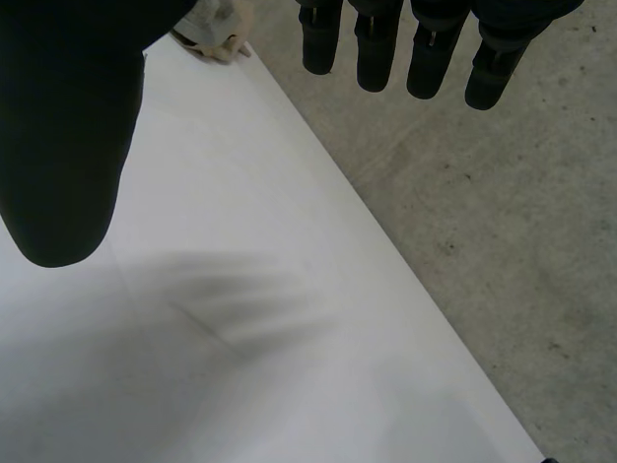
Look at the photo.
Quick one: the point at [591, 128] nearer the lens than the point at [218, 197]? No.
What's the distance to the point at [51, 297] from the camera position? Approximately 17.2 cm.
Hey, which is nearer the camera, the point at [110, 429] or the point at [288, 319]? The point at [110, 429].
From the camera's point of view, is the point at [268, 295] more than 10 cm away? Yes.
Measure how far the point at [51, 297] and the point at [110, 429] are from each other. Approximately 6.4 cm.
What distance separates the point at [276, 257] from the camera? Approximately 34.0 cm.
